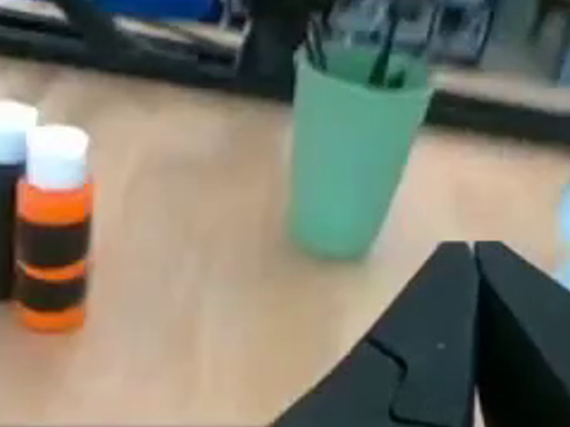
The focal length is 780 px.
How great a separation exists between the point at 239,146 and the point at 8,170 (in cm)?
26.2

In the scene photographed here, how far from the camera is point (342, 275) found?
48.6cm

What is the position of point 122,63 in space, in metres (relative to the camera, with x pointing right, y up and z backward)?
(-0.140, 0.133, -0.701)

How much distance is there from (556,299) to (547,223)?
1.752ft

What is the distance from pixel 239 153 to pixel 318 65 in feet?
0.502

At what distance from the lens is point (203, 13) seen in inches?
91.68

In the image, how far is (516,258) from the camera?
3.81 inches

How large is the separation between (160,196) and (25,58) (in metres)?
0.251

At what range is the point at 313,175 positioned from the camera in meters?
0.473

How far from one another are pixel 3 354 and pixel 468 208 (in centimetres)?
34.2

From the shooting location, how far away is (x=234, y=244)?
49.9 centimetres

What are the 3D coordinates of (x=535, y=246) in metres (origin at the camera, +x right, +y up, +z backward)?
(0.182, -0.025, -0.549)

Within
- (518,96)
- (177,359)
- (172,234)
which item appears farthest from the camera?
(518,96)

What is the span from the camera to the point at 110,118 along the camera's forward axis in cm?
63.2

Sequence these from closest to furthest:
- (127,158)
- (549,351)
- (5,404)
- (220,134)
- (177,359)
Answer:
(549,351) → (5,404) → (177,359) → (127,158) → (220,134)

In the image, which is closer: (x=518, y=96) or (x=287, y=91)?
(x=287, y=91)

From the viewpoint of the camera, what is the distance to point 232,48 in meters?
0.765

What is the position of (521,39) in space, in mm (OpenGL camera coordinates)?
(1108, 814, -3487)

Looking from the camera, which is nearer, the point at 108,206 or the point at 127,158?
the point at 108,206

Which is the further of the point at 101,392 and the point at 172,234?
the point at 172,234

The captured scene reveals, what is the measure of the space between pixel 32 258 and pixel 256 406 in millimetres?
126

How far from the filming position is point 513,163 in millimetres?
679

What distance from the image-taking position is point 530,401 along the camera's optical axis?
2.91 inches
